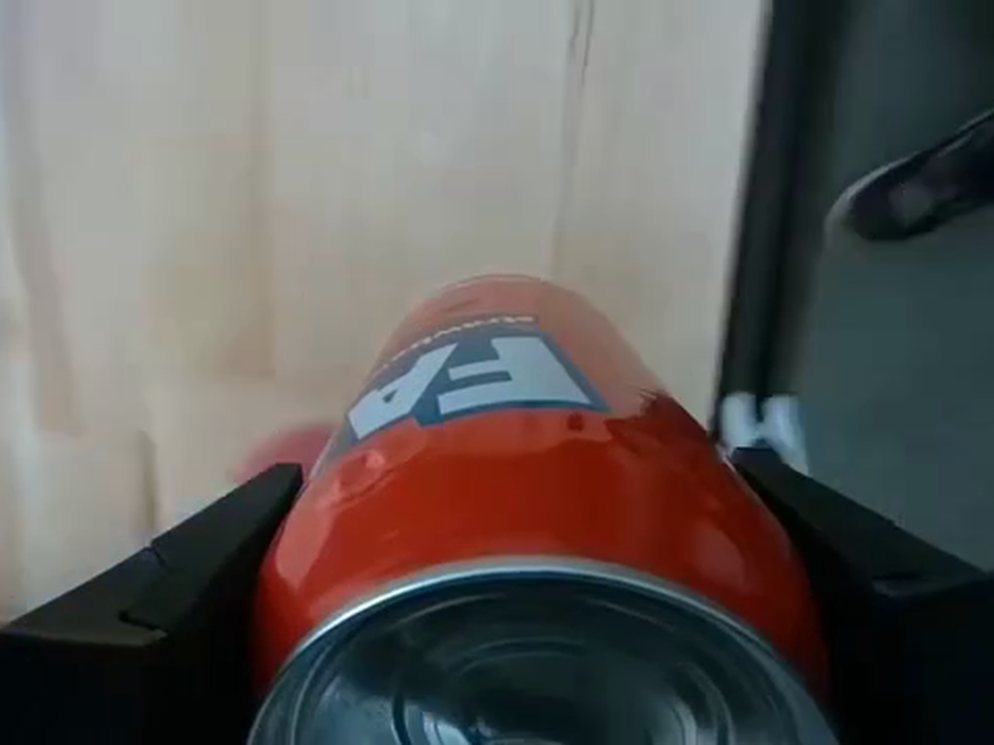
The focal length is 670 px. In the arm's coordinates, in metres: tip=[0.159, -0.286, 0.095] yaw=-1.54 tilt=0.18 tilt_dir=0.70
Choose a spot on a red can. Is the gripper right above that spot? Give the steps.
Red can: pixel (533, 497)
Going straight down, the gripper lands at: (474, 495)
Gap right in the image ≈ 0.006 m
Gap up in the image ≈ 0.020 m
Image right, in the arm's axes = (cos(yaw), sin(yaw)) = (cos(-1.54), sin(-1.54)) = (0.031, -1.000)
Image up, in the arm's axes = (-sin(yaw), cos(yaw)) = (1.000, 0.031)
Move = gap right · image right + gap up · image up = 0.006 · (0.031, -1.000) + 0.020 · (1.000, 0.031) = (0.020, -0.005) m
Goal = tip + move = (0.159, -0.286) + (0.020, -0.005) = (0.179, -0.291) m
Length of the move = √(0.020² + (-0.005)²) = 0.021 m
Lined up (within 0.02 m)? 0.021 ≥ 0.02, so no
